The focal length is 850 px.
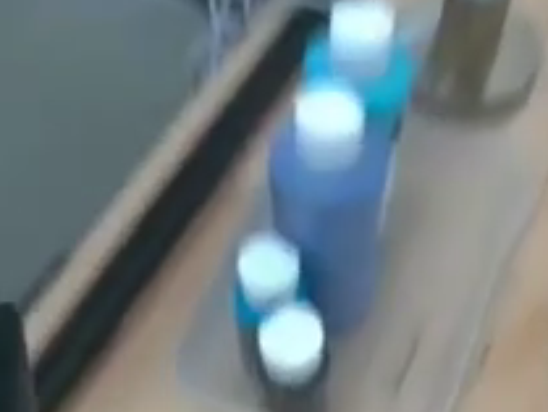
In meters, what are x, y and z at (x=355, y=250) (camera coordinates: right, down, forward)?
(0.038, 0.020, 0.384)

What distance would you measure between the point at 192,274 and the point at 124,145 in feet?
3.69

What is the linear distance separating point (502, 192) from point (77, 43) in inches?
53.08

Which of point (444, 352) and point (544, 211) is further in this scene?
point (544, 211)

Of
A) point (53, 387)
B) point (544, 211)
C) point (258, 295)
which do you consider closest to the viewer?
point (258, 295)

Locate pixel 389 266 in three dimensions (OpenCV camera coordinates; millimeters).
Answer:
(66, 34, 475)

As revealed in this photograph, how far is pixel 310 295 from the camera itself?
40.9 cm

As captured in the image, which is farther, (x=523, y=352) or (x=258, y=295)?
(x=523, y=352)

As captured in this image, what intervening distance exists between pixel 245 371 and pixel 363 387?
62mm

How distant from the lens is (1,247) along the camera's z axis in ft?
4.81

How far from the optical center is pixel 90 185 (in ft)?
5.01

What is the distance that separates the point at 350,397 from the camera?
435mm

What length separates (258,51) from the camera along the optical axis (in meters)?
0.55

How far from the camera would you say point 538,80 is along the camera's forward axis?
1.783 ft

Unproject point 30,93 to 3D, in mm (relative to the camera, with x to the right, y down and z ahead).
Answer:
(-455, -213, 1641)

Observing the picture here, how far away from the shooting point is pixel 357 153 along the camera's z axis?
0.34 m

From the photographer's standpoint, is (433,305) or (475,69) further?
(475,69)

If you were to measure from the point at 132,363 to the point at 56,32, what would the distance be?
1.39 m

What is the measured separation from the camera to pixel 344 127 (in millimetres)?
325

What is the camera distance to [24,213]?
1499 mm

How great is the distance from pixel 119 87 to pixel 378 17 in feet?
4.39

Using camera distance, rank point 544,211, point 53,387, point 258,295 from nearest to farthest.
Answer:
point 258,295 < point 53,387 < point 544,211

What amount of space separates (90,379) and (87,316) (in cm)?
3.2
